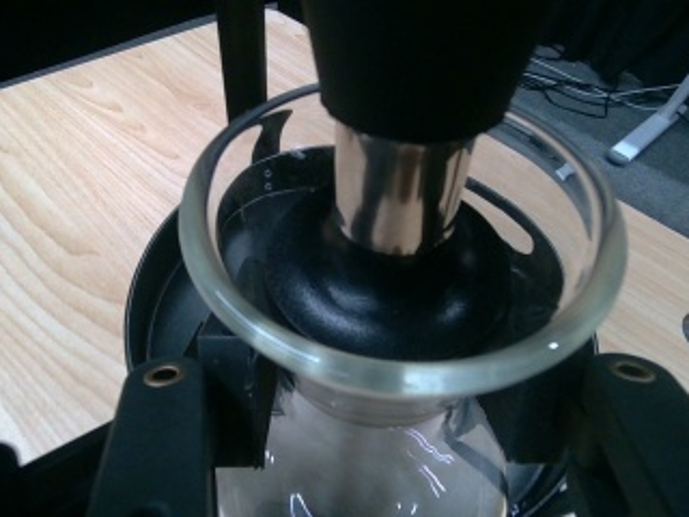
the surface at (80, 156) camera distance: 35.5 cm.
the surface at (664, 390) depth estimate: 6.5 cm.
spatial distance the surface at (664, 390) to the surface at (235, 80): 25.5 cm.
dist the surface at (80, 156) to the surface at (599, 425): 39.0 cm.
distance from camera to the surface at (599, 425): 6.5 cm.
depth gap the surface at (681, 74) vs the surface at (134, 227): 126.6 cm.
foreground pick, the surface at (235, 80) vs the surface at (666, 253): The surface at (235, 80).
